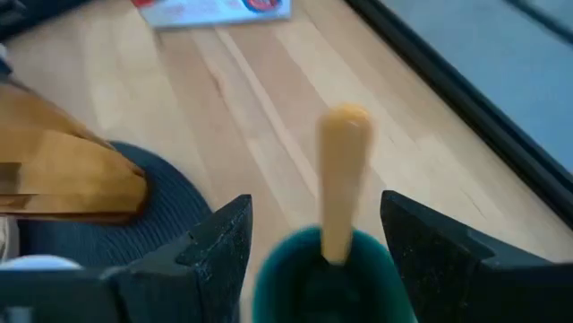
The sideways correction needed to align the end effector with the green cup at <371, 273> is 4.0 cm to the right.
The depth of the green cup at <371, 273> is 17.1 cm.
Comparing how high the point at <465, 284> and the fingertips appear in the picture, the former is lower.
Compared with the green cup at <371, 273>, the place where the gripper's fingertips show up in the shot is higher.
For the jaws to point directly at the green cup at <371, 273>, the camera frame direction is down.
